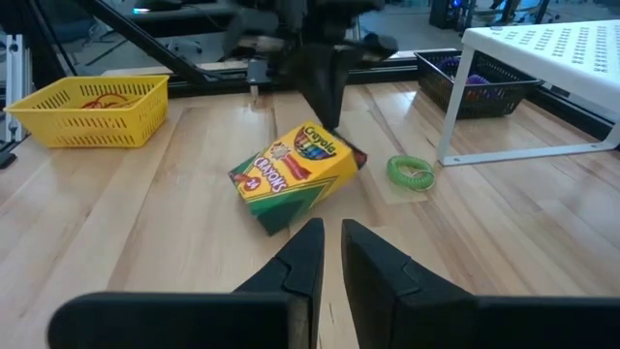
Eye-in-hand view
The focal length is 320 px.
How far is it from the fingertips to the yellow basket at <65, 125> in centimeters? Round it.
39 cm.
how far left or right do the fingers have to go to be in line with the box at <308, 163>
Measure in centimeters. Round it.
Left: 1 cm.
How far forward must the end effector still travel before its fingertips draw even with the box at <308, 163> in centimeters? Round it.
16 cm.
